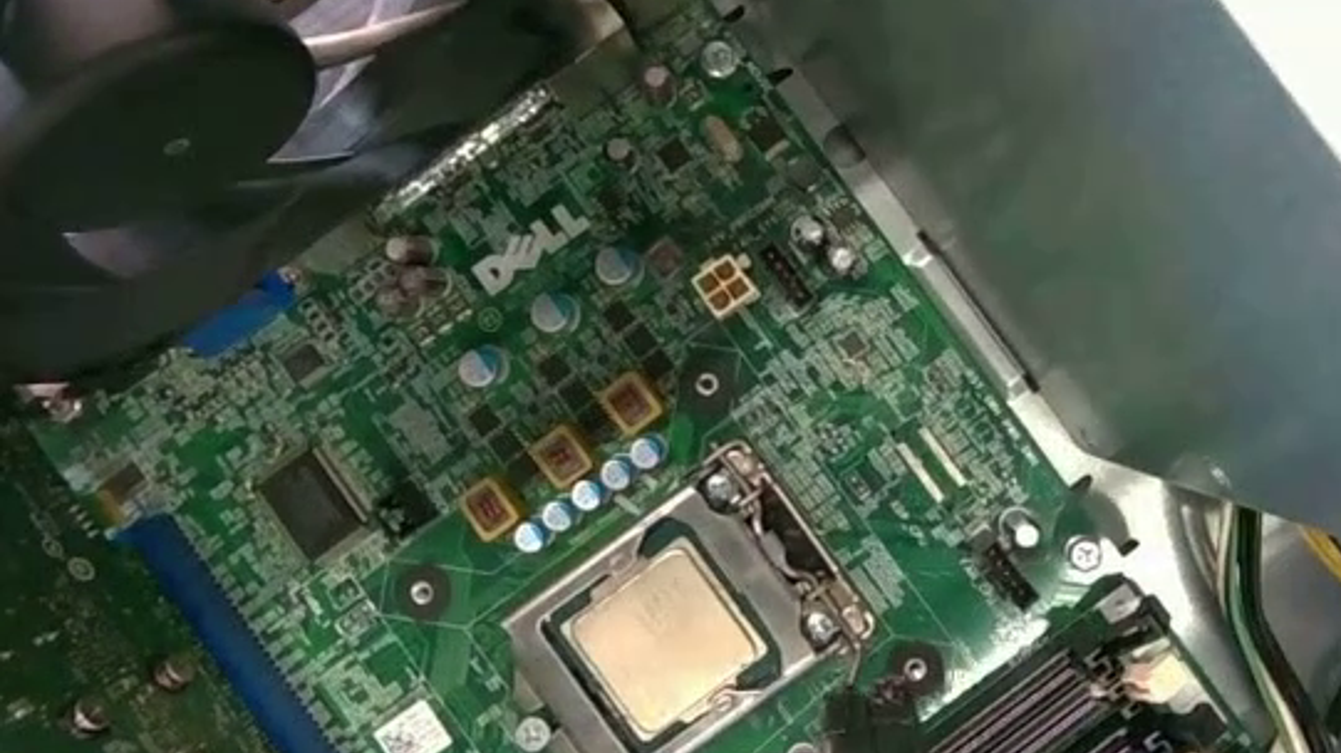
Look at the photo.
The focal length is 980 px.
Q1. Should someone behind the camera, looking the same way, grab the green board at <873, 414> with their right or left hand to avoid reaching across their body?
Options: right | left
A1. right

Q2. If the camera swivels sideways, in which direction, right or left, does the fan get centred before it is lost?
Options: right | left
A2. left

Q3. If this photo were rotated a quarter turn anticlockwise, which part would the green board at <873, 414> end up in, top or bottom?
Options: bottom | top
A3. top

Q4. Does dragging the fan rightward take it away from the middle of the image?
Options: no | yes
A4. no

